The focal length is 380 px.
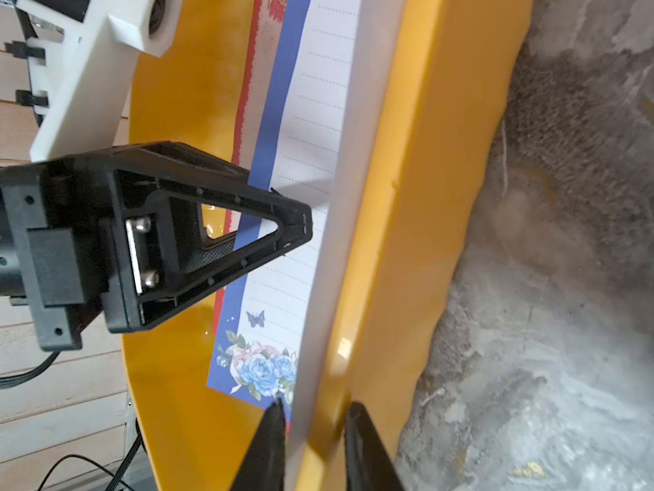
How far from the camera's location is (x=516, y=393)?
0.429 feet

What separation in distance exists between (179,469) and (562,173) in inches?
9.53

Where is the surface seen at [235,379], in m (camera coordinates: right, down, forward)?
(-0.047, 0.063, 0.195)

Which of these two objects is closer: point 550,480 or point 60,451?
point 550,480

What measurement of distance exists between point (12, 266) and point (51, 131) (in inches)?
1.92

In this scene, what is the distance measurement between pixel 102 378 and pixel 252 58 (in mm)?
571

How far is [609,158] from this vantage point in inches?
4.12

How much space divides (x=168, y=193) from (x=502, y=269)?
0.119 meters

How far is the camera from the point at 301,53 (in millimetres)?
143

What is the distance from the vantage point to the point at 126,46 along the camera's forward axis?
0.464 ft

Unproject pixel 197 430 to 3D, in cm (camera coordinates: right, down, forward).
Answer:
(-8.4, 11.0, 25.0)

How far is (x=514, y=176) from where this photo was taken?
0.408ft

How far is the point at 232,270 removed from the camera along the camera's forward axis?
148mm

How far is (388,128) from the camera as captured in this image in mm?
75

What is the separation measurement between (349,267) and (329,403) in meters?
0.031

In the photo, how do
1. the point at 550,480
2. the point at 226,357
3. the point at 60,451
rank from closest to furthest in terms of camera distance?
the point at 550,480
the point at 226,357
the point at 60,451

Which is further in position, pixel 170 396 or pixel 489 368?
pixel 170 396

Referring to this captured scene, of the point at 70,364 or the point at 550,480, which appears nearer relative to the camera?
the point at 550,480

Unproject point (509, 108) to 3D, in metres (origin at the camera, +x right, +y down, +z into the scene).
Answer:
(0.061, -0.043, 0.123)

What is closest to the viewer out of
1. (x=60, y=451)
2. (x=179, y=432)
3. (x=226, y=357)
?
(x=226, y=357)

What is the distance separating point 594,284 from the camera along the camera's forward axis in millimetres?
111

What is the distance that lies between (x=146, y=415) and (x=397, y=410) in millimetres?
197

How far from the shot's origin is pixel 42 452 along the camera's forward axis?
590 mm
